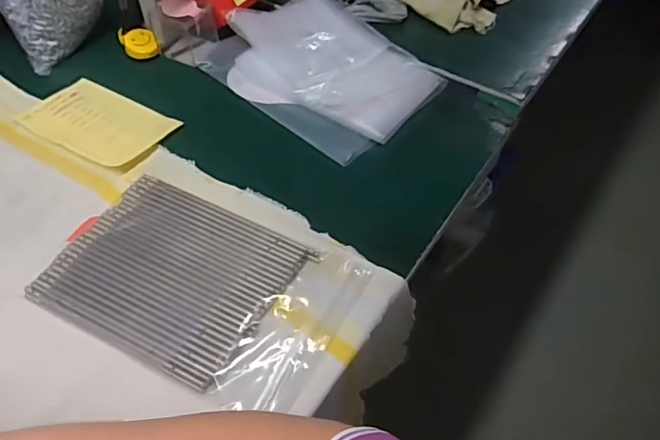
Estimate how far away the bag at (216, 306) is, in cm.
45.4
